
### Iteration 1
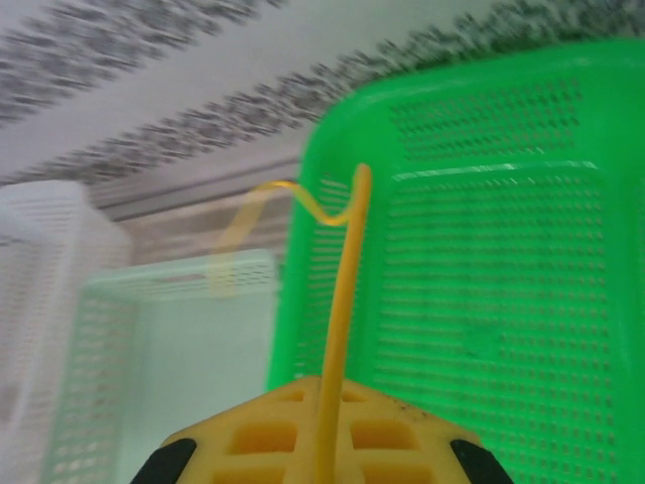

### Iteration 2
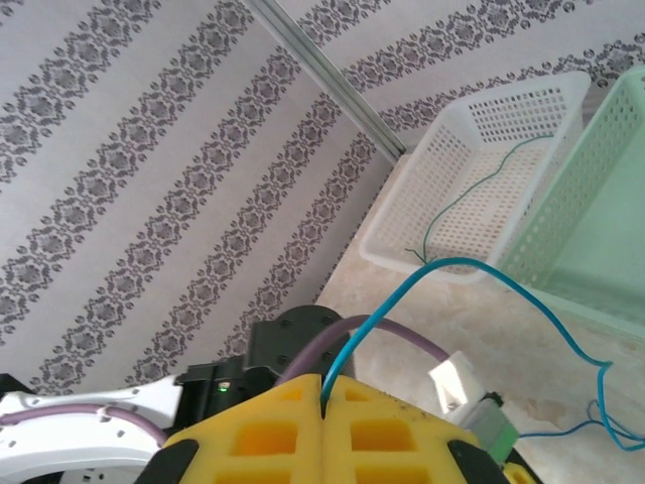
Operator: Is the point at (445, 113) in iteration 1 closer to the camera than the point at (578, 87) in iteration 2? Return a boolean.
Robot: True
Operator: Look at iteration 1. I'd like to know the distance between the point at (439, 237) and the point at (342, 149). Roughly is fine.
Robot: ~11 cm
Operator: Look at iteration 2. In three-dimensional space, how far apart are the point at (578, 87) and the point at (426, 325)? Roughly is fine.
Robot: ~39 cm
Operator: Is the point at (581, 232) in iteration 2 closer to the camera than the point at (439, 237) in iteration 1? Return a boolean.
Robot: False
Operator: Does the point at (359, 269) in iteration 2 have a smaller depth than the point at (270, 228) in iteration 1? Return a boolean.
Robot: False
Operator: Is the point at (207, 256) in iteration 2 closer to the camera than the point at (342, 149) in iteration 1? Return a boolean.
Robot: False
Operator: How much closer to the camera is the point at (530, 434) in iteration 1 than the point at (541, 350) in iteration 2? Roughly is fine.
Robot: 19 cm
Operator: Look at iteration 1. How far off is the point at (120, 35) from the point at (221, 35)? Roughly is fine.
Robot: ~8 cm
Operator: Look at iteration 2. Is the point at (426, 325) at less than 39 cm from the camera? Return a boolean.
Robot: False
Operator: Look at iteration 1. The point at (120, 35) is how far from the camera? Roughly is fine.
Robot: ~31 cm
